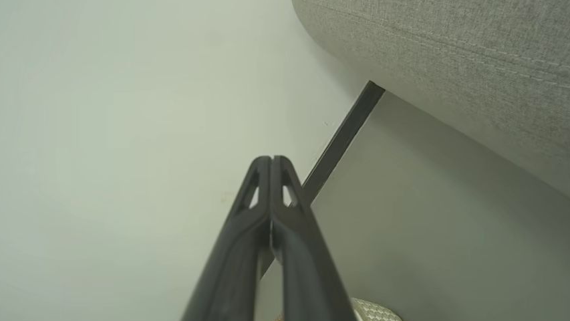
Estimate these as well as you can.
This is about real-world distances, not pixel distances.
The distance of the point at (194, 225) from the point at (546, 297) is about 24.2 inches.
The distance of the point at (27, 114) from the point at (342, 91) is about 21.9 inches.
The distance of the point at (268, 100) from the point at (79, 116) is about 12.7 inches.
